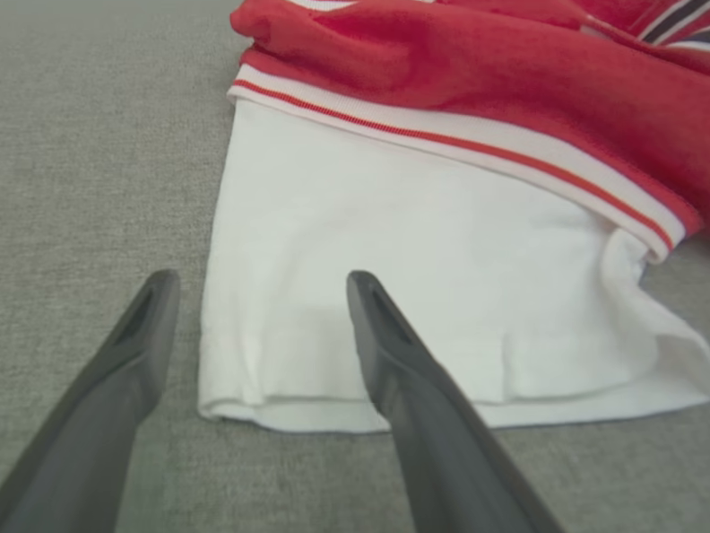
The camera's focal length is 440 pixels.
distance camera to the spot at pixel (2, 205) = 4.9 in
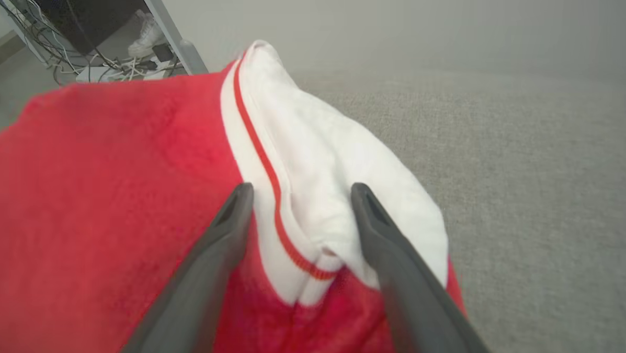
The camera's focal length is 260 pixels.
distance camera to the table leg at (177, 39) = 24.9 in
